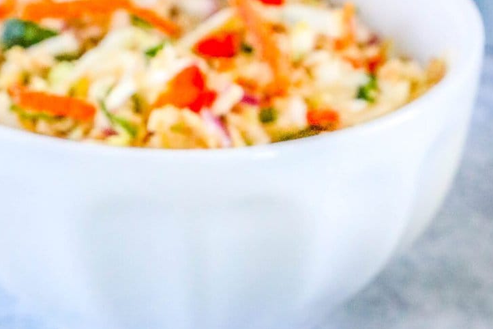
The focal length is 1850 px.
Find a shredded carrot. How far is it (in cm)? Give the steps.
Pixel: (77, 7)
Endpoints: (22, 13), (132, 3)
Apparent size = sqrt((132 - 22)^2 + (13 - 3)^2) = 110 px
Actual size: about 3.2 cm
Distance from the camera = focal length * actual size / apparent size = 1850 * 3.2 / 110 = 53.8 cm
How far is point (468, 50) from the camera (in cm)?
49.8
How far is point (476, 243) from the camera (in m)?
0.59
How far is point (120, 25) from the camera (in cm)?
53.4
